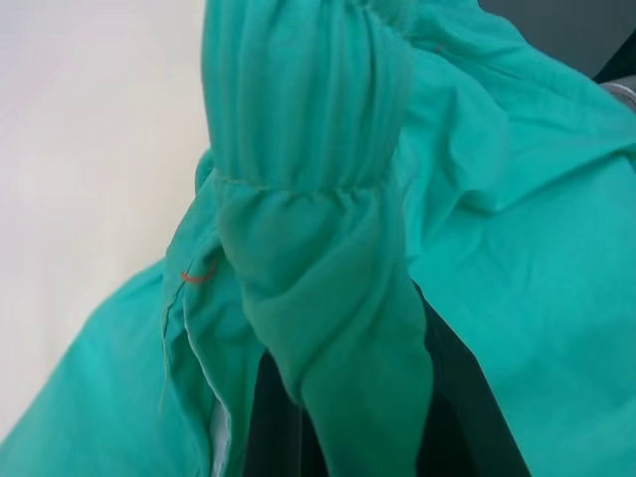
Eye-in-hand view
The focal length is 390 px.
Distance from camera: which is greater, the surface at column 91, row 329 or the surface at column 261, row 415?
The surface at column 91, row 329
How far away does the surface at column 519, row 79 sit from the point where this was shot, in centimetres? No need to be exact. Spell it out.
Fourteen centimetres
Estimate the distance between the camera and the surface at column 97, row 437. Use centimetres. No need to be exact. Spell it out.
Fourteen centimetres
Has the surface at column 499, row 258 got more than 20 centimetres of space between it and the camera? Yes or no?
No
